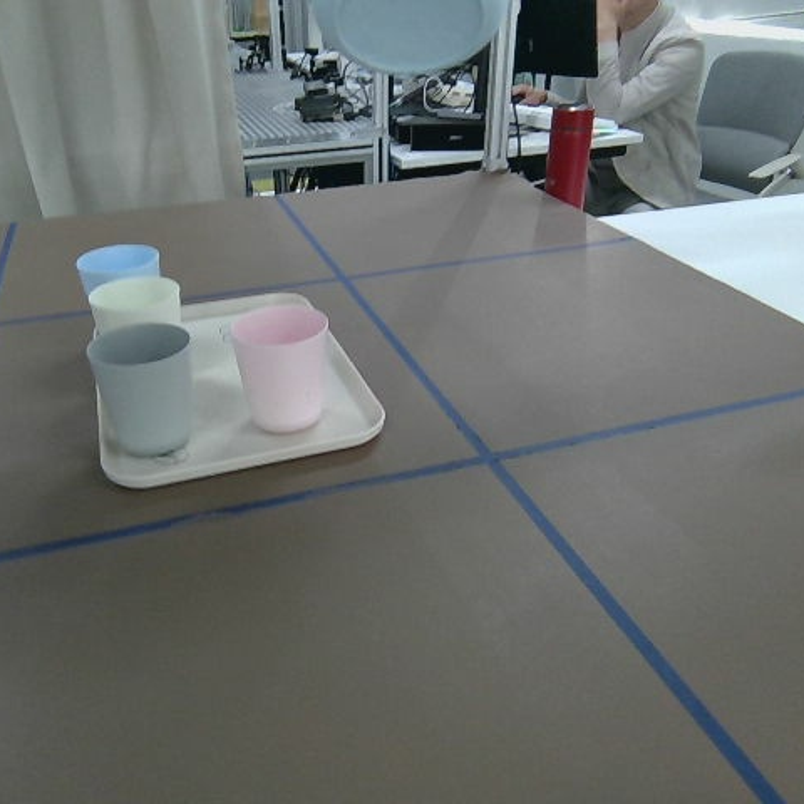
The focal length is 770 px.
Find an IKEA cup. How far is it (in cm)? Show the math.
Pixel: (121, 260)
Opposite edges: (78, 275), (158, 253)
Size in pixels = √((158 - 78)² + (275 - 253)²) = 83 px
Actual size ≈ 7.8 cm
Distance = focal length · actual size / size in pixels = 770 · 7.8 / 83 = 72.4 cm
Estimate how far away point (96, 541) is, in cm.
51.1
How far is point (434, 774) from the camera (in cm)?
35.9
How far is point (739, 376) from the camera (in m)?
0.688
